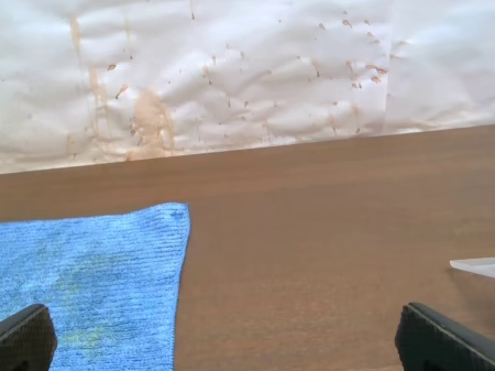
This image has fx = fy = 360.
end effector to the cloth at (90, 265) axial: 22.6 cm
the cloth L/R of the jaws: left
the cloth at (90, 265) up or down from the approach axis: down
